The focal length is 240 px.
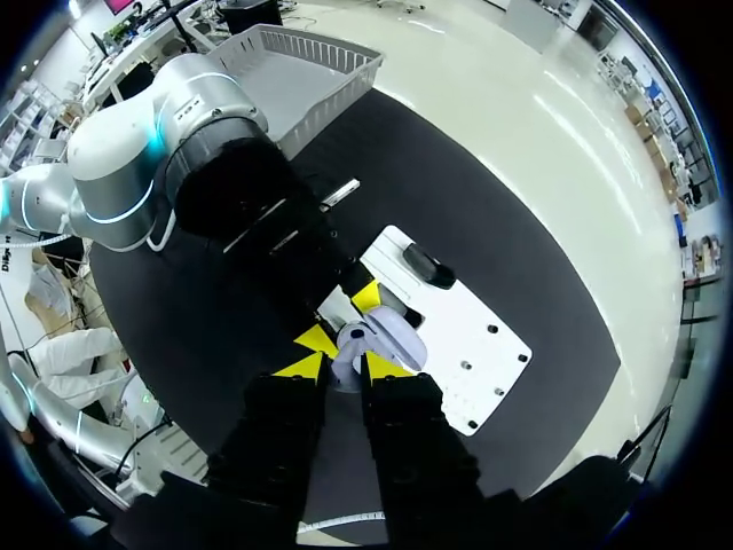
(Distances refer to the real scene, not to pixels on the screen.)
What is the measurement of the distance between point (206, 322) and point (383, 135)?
0.37 m

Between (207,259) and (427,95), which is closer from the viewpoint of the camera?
(207,259)

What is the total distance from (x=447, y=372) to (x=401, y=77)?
498 millimetres

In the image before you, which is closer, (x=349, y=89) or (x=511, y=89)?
(x=349, y=89)

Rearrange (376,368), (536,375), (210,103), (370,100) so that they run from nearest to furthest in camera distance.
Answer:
(376,368) → (210,103) → (536,375) → (370,100)

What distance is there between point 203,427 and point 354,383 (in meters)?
0.34

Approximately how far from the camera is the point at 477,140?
323mm

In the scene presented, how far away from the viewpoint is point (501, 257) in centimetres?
29.7

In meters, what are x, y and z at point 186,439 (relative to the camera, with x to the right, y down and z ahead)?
(-0.310, 0.320, 0.283)

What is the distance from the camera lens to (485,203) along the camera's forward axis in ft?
1.01

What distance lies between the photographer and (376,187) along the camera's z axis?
0.31 meters

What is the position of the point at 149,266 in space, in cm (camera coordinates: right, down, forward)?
(-33.8, -0.2, 29.9)

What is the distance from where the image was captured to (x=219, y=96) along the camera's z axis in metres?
0.13

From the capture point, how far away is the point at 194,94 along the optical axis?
0.423 feet

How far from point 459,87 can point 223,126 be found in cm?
46.9

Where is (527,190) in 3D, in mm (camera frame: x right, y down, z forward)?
(291, -128, 312)

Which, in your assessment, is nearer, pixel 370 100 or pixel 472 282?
pixel 472 282

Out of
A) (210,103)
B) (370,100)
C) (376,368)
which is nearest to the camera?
(376,368)

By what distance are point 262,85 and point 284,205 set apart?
38.8 cm

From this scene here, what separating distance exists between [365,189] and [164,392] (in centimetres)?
45.9

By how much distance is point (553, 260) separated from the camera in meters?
0.29

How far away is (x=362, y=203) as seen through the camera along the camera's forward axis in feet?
1.01

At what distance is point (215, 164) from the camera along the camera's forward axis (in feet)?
0.28
